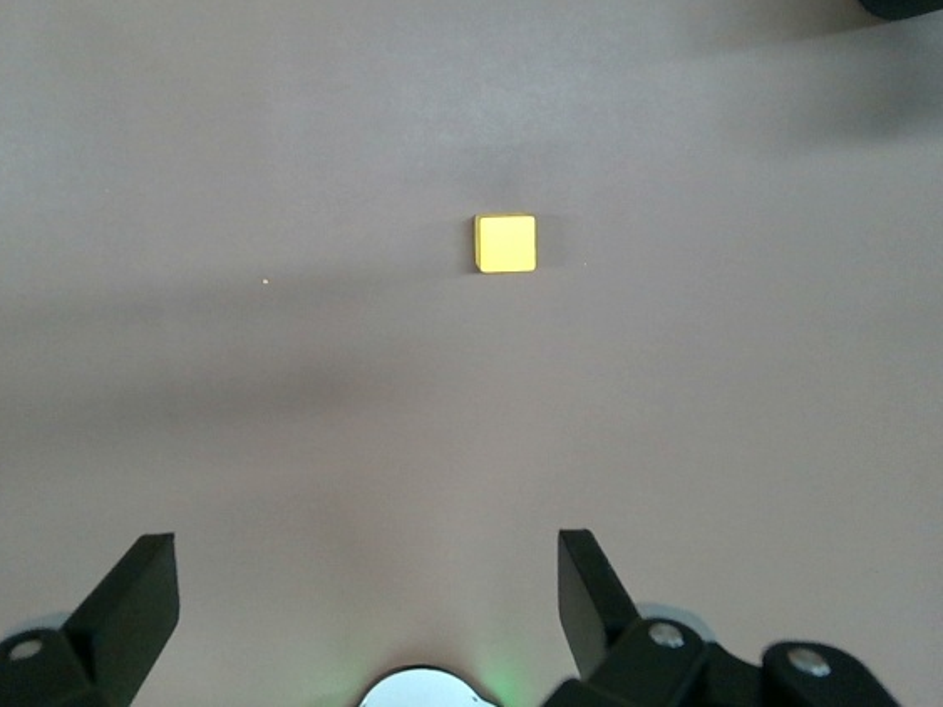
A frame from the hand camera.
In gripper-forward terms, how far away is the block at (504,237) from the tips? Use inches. 16.8 inches.
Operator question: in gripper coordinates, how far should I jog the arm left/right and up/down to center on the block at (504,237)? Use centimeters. 9.9 centimeters to the right and 7.4 centimeters up.
